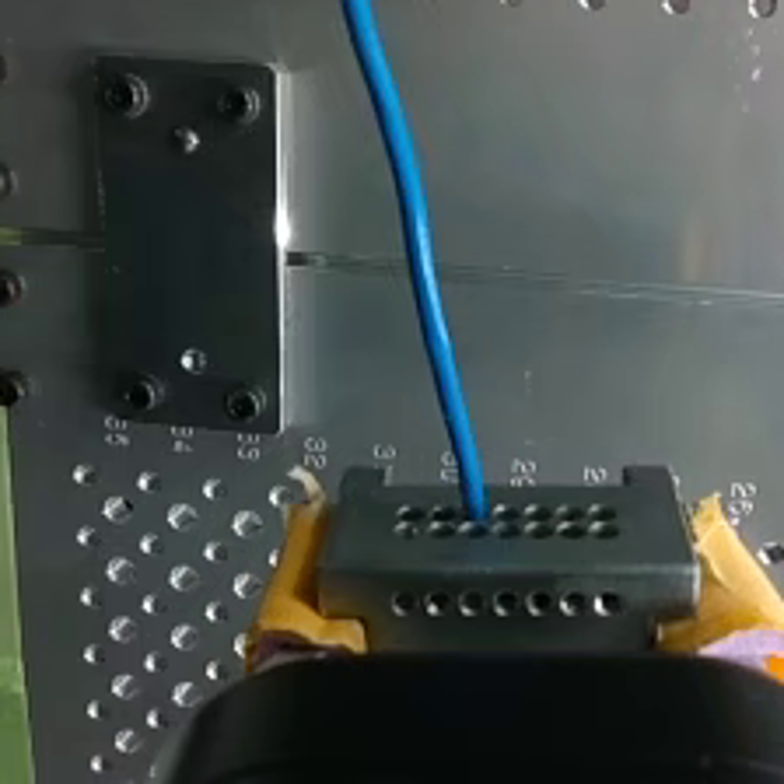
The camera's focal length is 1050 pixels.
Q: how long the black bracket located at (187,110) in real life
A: 9.8cm.
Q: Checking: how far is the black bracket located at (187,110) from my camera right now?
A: 27.3cm.
